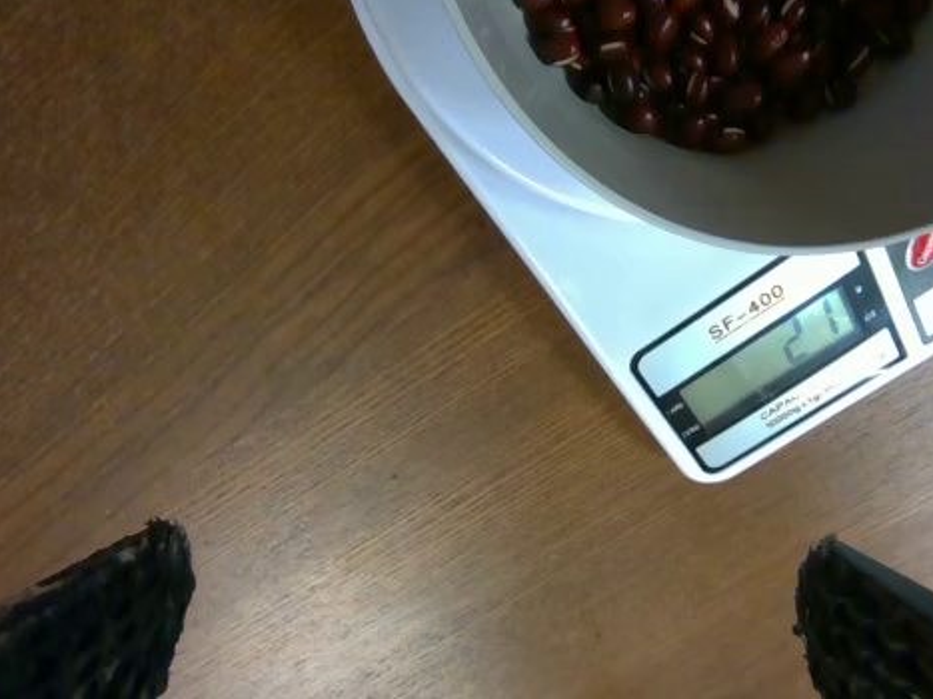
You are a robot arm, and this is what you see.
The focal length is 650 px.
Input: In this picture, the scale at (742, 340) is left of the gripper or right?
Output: right
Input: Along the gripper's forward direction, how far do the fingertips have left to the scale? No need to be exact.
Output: 91 millimetres
